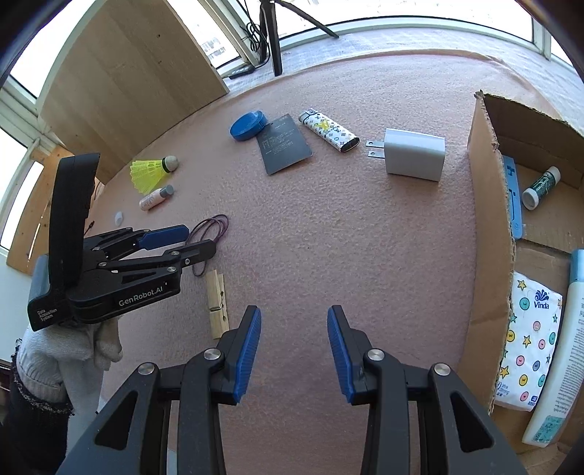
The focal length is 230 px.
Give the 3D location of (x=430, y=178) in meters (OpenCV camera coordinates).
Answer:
(0.108, -0.059, 0.147)

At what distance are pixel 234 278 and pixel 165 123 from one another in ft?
1.493

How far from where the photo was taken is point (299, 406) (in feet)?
0.442

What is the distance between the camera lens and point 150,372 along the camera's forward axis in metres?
0.061

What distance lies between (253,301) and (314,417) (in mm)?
103

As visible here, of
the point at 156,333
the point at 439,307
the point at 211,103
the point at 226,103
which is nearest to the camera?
the point at 439,307

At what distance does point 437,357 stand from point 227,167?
0.914 feet

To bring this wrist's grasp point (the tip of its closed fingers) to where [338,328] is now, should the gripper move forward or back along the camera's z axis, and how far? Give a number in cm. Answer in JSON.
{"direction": "back", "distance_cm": 3.3}

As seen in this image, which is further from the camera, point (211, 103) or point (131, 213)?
point (211, 103)

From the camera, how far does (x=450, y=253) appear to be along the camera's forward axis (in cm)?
12.9

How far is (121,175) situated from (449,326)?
732 millimetres

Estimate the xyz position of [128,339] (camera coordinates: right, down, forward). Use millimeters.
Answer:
(-228, 118, 234)

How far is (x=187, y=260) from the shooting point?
17.5cm

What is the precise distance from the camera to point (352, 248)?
16.0 cm

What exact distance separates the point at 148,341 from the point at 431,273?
29.3 cm

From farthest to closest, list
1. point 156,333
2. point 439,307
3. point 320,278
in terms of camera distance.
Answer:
1. point 156,333
2. point 320,278
3. point 439,307

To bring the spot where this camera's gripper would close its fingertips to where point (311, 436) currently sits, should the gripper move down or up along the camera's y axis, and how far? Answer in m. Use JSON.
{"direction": "down", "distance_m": 0.095}

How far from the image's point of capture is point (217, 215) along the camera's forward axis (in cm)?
22.7

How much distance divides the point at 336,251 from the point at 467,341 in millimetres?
114

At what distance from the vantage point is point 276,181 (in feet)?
0.689

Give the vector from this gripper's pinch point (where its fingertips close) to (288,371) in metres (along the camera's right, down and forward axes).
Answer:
(-0.005, 0.048, 0.018)

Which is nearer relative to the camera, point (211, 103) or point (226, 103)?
point (226, 103)

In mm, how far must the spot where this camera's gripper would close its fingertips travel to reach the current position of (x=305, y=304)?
32

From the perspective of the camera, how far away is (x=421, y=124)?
16.8 centimetres

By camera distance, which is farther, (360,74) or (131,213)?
(131,213)

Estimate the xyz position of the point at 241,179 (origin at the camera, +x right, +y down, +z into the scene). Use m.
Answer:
(-0.056, -0.081, 0.232)

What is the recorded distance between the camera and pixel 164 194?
0.901ft
